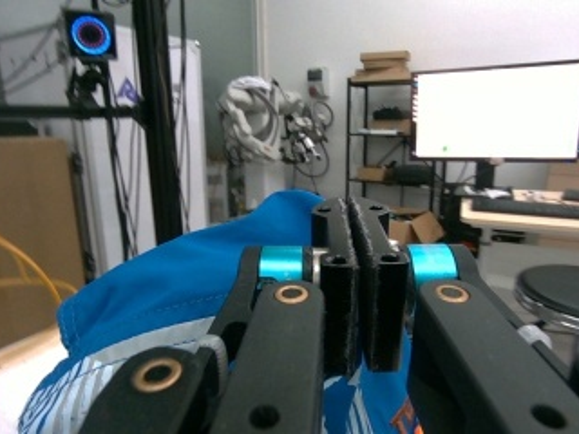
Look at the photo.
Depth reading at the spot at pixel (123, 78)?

approximately 199 cm

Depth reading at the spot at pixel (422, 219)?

approximately 270 cm

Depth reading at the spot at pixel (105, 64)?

approximately 123 cm

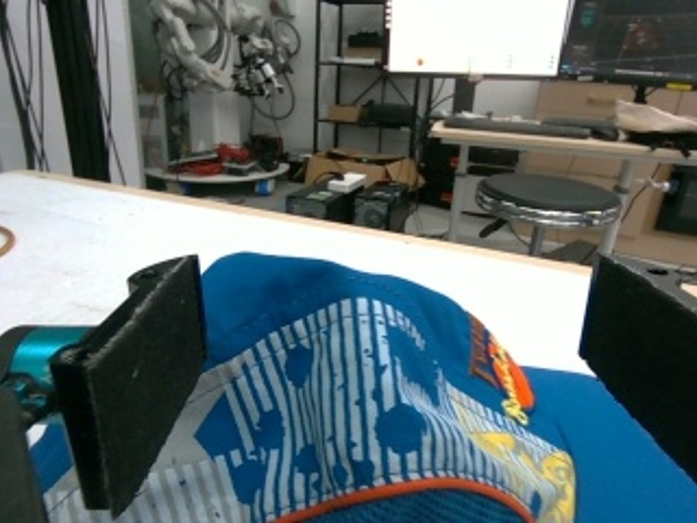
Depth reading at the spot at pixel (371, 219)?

approximately 190 cm

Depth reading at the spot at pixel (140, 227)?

approximately 49 cm

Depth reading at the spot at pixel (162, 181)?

approximately 298 cm

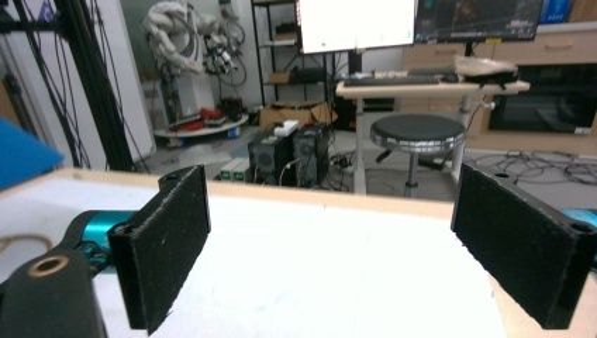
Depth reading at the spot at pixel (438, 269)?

approximately 32 cm

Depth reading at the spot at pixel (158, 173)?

approximately 235 cm

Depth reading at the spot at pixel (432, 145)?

approximately 97 cm

